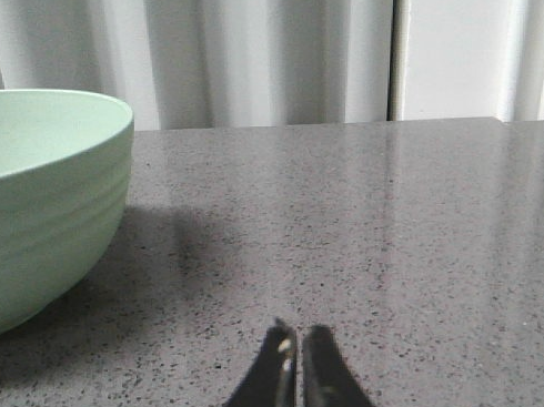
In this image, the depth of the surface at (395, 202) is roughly 41.0 cm.
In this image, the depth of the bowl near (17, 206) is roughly 21.7 cm.
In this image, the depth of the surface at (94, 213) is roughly 25.4 cm.
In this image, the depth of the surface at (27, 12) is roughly 59.5 cm.
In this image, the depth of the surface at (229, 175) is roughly 48.1 cm.
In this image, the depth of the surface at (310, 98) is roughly 64.0 cm.
